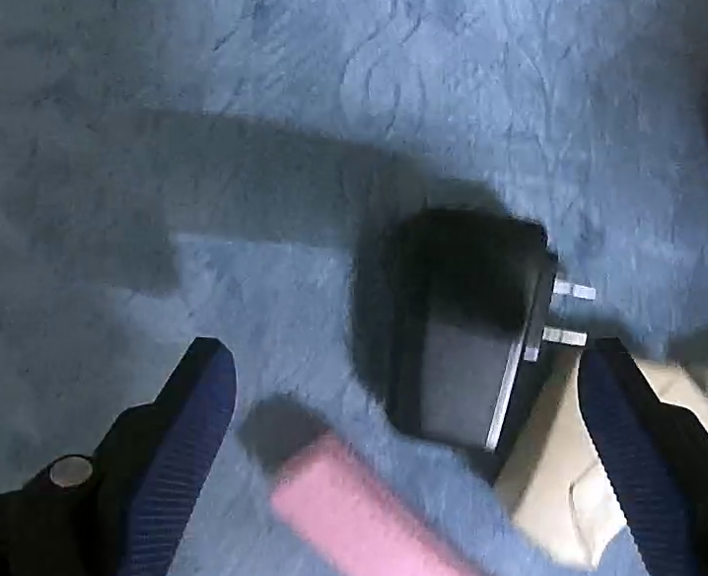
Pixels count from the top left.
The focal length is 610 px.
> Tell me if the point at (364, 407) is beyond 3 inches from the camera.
yes
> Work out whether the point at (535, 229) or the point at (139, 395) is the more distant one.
the point at (139, 395)
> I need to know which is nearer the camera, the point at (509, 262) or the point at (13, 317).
the point at (509, 262)
